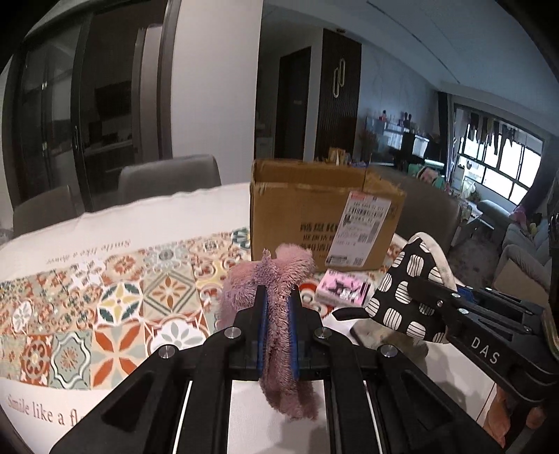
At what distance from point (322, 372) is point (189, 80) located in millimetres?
1528

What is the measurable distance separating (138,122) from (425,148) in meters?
4.498

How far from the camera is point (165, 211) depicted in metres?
0.522

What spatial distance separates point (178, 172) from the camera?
2.105 feet

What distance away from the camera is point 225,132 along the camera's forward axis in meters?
1.316

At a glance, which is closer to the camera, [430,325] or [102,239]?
[430,325]

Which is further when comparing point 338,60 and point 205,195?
point 338,60

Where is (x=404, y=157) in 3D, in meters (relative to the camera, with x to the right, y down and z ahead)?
(2.219, -1.406, 3.093)

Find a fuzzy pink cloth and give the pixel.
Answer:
[276, 276]

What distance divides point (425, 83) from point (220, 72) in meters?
4.038

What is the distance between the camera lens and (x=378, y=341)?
0.685ft

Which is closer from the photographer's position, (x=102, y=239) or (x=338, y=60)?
(x=102, y=239)

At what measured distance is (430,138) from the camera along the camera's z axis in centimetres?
320.1

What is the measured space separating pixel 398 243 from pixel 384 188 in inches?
6.81

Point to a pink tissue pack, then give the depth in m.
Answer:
(340, 291), 0.278 m

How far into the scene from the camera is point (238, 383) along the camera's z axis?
0.189 m

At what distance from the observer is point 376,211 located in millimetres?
289

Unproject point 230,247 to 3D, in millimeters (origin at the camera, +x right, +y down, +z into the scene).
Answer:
(-88, 18, 403)

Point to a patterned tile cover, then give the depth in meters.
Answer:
(104,297), 0.258 meters

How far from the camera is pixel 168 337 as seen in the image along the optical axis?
0.226m
